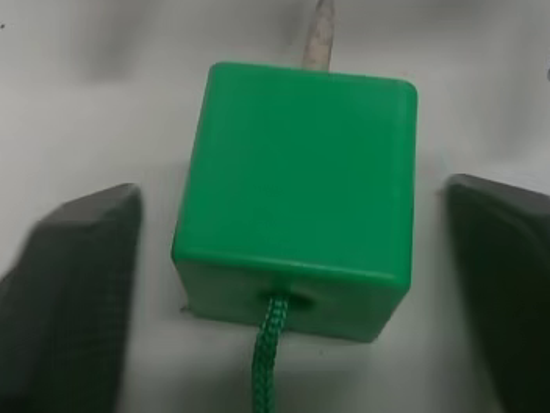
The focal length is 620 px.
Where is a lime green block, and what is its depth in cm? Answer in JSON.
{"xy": [297, 204], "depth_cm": 7.6}
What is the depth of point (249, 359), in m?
0.090
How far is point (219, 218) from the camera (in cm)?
7.5
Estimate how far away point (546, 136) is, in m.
0.109
